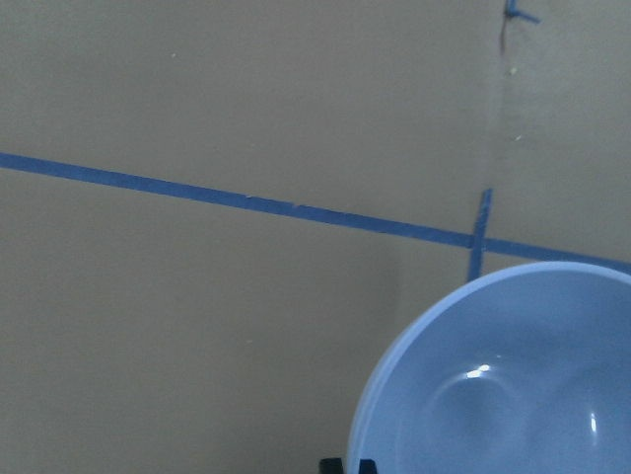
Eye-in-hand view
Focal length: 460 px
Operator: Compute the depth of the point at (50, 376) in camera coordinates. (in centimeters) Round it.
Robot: 29 cm from the camera.
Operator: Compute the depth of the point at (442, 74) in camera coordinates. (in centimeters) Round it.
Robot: 34 cm from the camera.
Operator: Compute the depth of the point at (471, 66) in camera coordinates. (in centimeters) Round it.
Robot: 34 cm from the camera.
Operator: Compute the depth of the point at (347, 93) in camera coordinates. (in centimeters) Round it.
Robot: 33 cm from the camera.
